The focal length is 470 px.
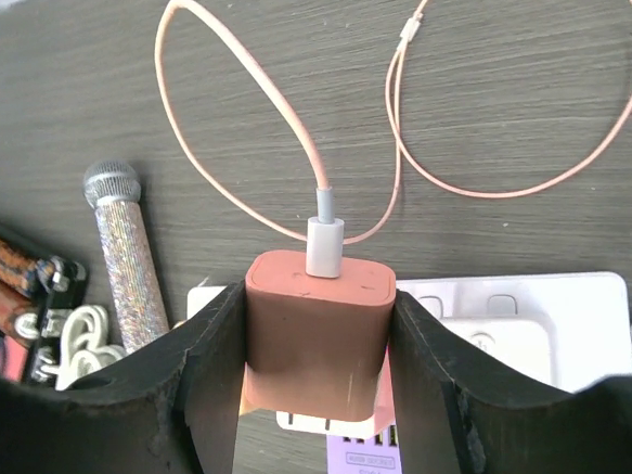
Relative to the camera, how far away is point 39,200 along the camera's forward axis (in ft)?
1.798

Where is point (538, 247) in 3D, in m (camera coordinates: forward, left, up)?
(0.281, -0.135, -0.007)

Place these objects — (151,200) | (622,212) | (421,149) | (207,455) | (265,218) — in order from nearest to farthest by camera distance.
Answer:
1. (207,455)
2. (622,212)
3. (421,149)
4. (265,218)
5. (151,200)

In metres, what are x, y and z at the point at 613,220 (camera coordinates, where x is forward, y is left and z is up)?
(0.263, -0.171, 0.009)

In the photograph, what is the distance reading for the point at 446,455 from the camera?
0.071 m

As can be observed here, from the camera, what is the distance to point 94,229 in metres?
0.492

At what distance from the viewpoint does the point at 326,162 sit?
14.27 inches

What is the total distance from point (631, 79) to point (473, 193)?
10.9 cm

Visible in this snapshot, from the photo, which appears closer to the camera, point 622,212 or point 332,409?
point 332,409

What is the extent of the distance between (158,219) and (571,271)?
349 millimetres

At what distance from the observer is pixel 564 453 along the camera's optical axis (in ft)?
0.137

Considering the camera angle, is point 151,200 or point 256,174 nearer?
point 256,174

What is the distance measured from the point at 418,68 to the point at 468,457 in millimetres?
316

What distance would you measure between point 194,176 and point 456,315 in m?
0.269

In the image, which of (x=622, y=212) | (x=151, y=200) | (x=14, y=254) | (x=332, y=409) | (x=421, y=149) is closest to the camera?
(x=332, y=409)

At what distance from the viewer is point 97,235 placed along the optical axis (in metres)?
0.488

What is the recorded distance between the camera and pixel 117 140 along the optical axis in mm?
490

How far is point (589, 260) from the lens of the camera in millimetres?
266

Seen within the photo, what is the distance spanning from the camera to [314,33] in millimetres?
382

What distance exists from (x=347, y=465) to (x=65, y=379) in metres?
0.291

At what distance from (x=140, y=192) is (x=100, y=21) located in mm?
226

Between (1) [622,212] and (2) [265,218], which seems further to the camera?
(2) [265,218]

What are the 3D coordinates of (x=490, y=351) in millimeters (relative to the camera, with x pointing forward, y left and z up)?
(204, -77, -51)
